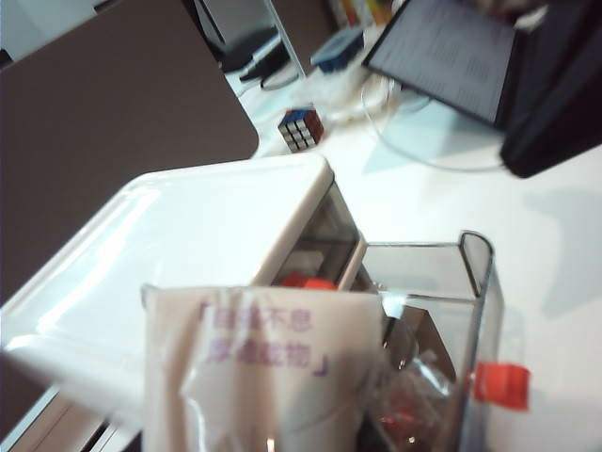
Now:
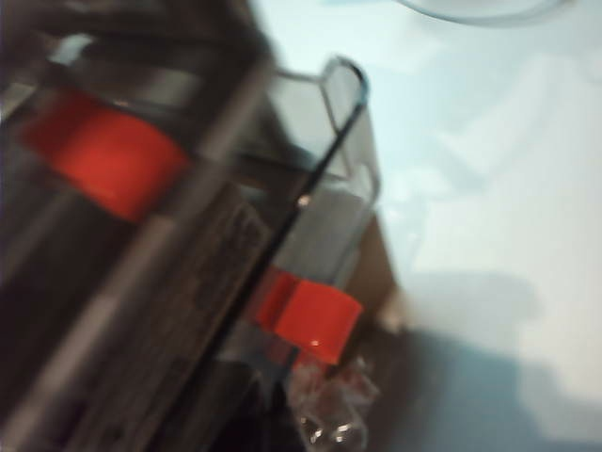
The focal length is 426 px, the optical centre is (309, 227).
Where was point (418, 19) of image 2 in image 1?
[429, 175]
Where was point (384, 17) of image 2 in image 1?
[403, 177]
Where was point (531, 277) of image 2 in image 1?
[556, 355]
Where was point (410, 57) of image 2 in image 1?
[429, 203]
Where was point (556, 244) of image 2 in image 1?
[569, 328]
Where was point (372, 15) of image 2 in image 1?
[395, 176]
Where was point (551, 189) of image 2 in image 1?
[557, 287]
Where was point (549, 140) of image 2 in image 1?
[547, 251]
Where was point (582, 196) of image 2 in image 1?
[581, 289]
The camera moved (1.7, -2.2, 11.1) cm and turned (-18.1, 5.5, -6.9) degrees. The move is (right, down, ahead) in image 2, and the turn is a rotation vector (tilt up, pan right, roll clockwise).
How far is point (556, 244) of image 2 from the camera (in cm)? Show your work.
Same point in image 1: (569, 328)
Lens distortion: small
Without the rotation = (569, 328) rotated by (18.1, -5.5, 6.9) degrees = (504, 216)
Parallax in x = 504 - 556 = -52 px
Pixels from centre = 504 - 309 = 195 px
Depth = (focal length · move right - pixels from centre · move ahead) / parallax = (426 · 1.7 - 195 · 11.1) / (-52) = (724.2 - 2164.5) / (-52) = -1440.3 / (-52) = 27.7 cm
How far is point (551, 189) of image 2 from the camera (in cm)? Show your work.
Same point in image 1: (557, 287)
Lens distortion: small
Without the rotation = (557, 287) rotated by (18.1, -5.5, 6.9) degrees = (503, 178)
Parallax in x = 503 - 551 = -48 px
Pixels from centre = 503 - 309 = 194 px
Depth = (focal length · move right - pixels from centre · move ahead) / parallax = (426 · 1.7 - 194 · 11.1) / (-48) = (724.2 - 2153.4) / (-48) = -1429.2 / (-48) = 29.8 cm
